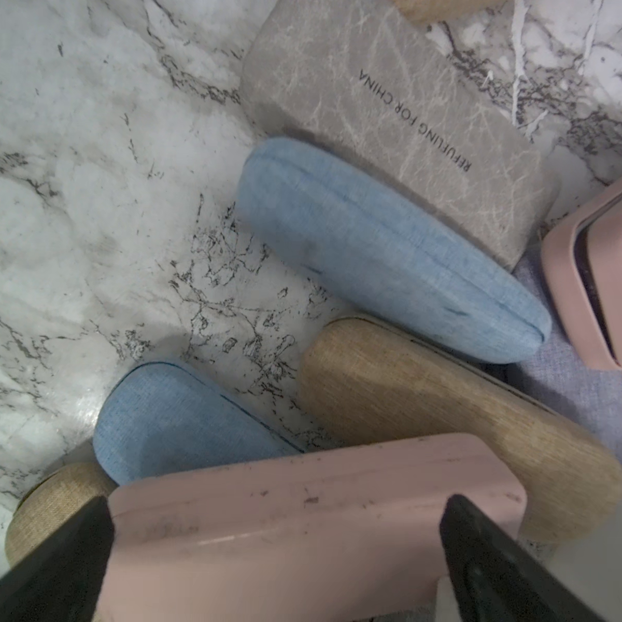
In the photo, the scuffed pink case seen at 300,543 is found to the right of the gripper.
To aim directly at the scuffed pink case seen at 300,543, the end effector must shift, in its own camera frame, down.
